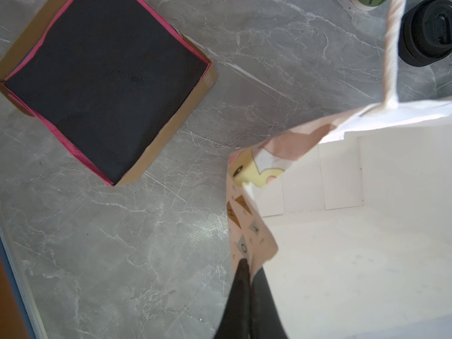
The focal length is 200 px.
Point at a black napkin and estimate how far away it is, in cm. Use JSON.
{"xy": [105, 75], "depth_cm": 27.9}
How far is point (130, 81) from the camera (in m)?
0.281
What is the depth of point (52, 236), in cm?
32.2
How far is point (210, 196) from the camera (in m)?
0.333
